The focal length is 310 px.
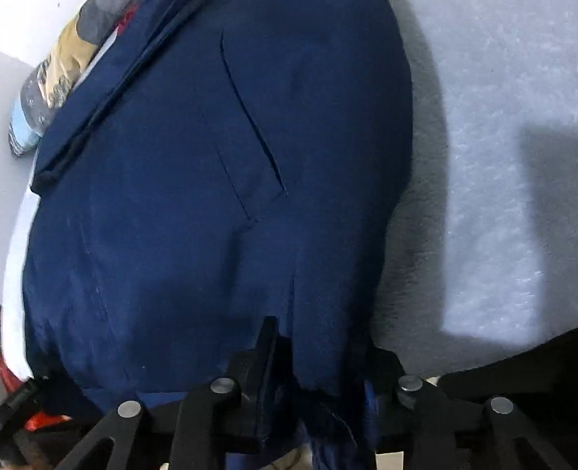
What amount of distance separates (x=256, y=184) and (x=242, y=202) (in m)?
0.011

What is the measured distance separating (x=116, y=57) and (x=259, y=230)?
1.195 ft

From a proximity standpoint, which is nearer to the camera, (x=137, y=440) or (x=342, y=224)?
(x=137, y=440)

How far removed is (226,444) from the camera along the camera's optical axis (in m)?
0.068

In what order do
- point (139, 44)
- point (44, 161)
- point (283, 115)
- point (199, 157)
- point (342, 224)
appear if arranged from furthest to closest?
point (44, 161) → point (139, 44) → point (199, 157) → point (283, 115) → point (342, 224)

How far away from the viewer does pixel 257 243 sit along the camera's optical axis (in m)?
0.145

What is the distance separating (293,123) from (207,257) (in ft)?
0.256

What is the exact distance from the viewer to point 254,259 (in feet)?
0.475

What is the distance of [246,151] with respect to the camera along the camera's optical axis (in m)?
0.158

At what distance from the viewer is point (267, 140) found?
15.1 cm

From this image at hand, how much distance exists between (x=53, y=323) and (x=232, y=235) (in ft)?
0.890

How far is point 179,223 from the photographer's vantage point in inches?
6.82

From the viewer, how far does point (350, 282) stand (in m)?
0.104

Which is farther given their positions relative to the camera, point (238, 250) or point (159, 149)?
point (159, 149)

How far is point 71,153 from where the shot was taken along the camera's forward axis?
32.5 centimetres

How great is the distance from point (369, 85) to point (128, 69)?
0.290 metres

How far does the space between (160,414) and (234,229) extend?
9.6 cm

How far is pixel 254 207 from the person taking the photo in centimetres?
14.9

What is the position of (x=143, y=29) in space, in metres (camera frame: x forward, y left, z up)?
(0.285, 0.175, 0.243)

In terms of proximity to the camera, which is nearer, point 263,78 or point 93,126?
point 263,78

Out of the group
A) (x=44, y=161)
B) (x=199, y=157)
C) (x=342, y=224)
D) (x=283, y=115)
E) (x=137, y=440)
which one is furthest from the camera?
(x=44, y=161)

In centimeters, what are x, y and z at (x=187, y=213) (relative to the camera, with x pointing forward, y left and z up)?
(17.1, 5.7, 1.2)

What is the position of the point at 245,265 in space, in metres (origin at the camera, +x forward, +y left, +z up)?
(0.147, 0.021, -0.014)
